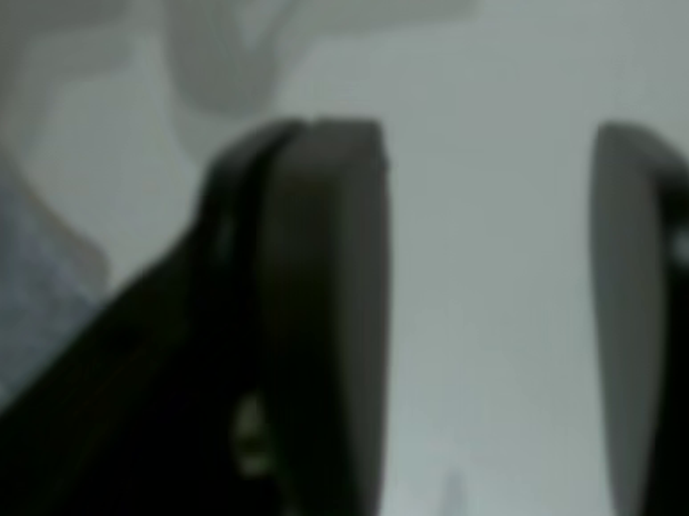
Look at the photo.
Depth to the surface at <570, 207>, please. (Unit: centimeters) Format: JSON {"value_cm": 19.9}
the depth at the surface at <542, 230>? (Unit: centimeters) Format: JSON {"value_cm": 19.9}
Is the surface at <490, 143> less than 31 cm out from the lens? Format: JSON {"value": true}
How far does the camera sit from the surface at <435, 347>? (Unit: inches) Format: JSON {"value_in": 7.9}
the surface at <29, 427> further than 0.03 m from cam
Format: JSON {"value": true}
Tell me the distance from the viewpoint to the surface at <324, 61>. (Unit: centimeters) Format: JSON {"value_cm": 18.8}
